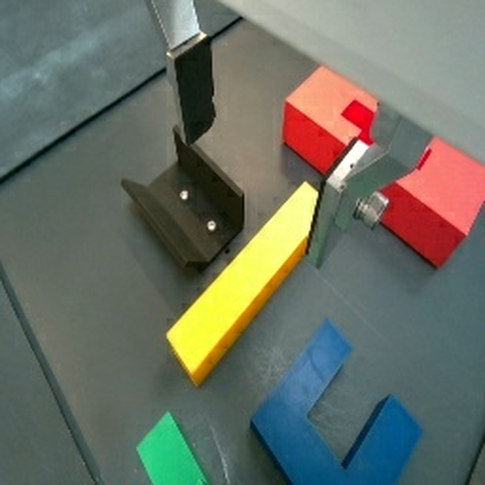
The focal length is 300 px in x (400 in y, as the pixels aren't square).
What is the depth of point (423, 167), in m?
0.327
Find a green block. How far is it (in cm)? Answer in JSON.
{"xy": [167, 459], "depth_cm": 21.8}
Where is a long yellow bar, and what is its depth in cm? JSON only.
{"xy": [201, 338], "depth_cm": 26.5}
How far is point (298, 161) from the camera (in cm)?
40.6
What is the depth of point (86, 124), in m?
0.443
